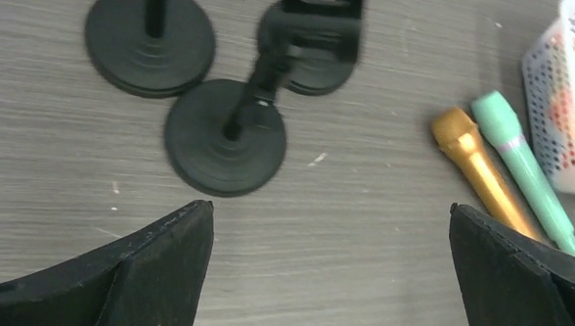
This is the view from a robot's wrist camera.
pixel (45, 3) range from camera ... 38.7 centimetres
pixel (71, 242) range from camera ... 35.2 centimetres
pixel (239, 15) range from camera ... 44.2 centimetres
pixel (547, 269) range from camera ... 7.9 centimetres
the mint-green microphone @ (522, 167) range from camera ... 47.9 centimetres
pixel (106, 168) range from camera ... 37.1 centimetres
